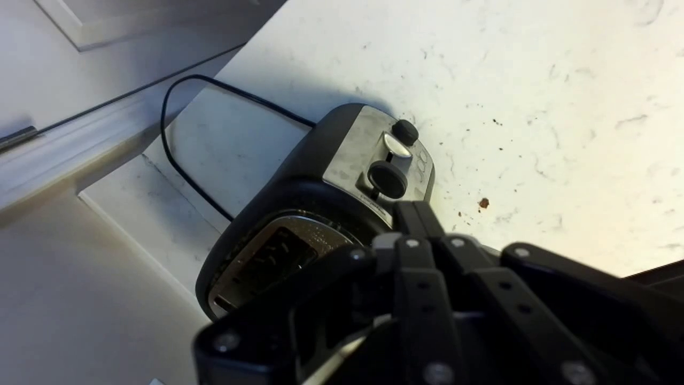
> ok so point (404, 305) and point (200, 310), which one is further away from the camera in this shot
point (200, 310)
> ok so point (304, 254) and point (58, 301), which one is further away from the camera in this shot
point (58, 301)
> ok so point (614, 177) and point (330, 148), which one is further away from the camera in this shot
point (614, 177)
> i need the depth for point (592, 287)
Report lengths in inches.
4.1 in
